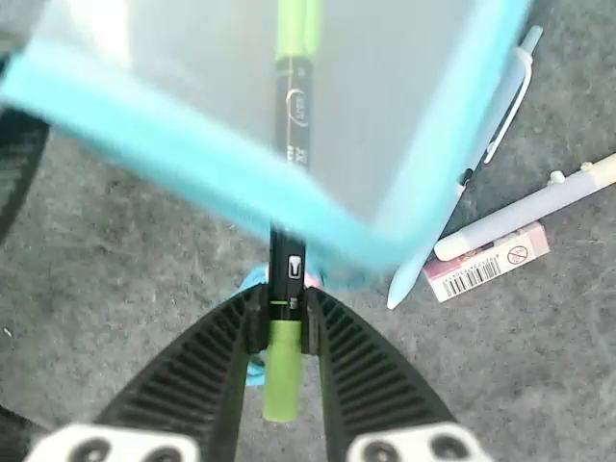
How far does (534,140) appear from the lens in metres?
0.21

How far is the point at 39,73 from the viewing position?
0.423 ft

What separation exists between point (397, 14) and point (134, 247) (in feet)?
0.55

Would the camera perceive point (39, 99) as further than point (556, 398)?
No

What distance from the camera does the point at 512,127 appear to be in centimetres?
20.8

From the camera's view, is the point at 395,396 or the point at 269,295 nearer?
the point at 395,396

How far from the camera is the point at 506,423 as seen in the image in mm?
261

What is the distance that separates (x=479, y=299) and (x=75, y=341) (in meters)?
0.22

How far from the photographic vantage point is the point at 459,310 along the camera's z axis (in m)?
0.24

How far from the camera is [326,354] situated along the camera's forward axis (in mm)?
105

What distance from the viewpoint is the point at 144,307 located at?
0.767 ft

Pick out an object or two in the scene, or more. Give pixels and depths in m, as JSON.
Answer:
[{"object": "light blue pen", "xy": [412, 272], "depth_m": 0.225}]

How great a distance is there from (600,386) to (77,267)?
11.82 inches

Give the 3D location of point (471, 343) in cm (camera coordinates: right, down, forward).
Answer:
(8.6, 6.3, 24.5)

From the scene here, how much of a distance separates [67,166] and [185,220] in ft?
0.20

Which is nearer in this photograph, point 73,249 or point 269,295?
point 269,295

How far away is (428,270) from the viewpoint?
0.22 m

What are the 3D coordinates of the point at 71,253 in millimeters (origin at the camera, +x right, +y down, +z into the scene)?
(-126, 11, 224)
